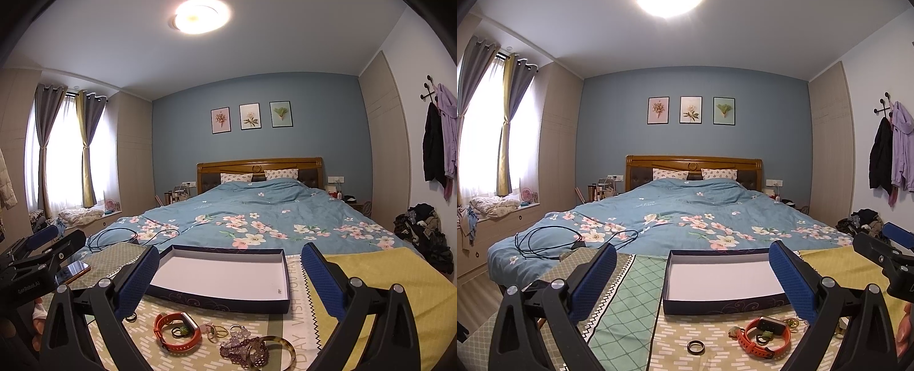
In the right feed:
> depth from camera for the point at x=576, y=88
Maybe 7.7ft.
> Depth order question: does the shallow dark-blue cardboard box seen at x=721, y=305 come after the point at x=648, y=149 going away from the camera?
No.
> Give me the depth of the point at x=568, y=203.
8.2ft, roughly.
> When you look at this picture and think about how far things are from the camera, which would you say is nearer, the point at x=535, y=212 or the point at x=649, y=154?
Pretty sure it's the point at x=535, y=212.
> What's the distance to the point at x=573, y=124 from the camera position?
About 8.1ft from the camera.
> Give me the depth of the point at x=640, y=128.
Depth: 8.3ft.
